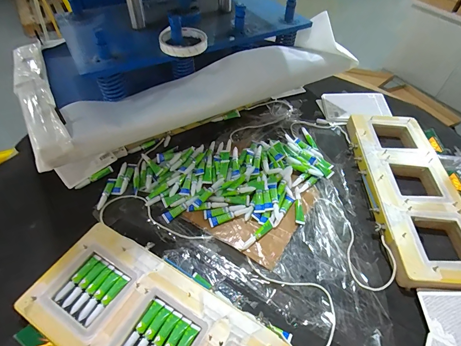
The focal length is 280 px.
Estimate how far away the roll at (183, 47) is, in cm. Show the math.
Endpoints: (158, 41), (207, 43)
True size ≈ 9.3 cm
Size in the image = √((207 − 158)² + (43 − 41)²) = 49 px
Depth = focal length × true size ÷ size in the image = 280 × 9.3 ÷ 49 = 53.1 cm
